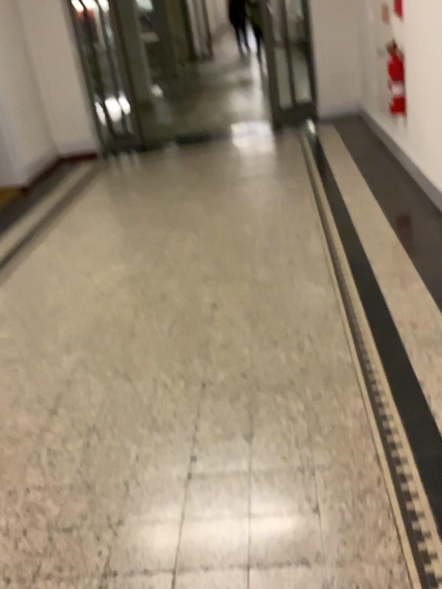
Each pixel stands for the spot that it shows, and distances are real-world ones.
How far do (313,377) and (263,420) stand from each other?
35 cm

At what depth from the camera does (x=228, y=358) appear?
2.83m

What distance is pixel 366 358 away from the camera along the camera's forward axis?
2.63 metres

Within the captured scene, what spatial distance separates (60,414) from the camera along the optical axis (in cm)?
259

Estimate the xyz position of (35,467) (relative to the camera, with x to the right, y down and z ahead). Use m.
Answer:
(-0.64, 0.60, 2.28)

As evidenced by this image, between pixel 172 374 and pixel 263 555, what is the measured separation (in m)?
1.11

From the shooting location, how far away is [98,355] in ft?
9.95

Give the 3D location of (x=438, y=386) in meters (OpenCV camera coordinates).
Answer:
(0.74, 0.32, 2.31)

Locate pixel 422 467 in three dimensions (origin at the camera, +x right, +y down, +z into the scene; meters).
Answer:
(0.61, 0.52, 2.03)

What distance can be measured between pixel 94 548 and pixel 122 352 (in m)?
1.26

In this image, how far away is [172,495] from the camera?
2024 mm

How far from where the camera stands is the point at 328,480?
1981mm

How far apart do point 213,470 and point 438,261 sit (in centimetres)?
194

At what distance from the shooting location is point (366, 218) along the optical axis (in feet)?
13.2

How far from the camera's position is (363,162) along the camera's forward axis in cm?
503

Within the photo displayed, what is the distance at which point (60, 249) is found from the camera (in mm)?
4366
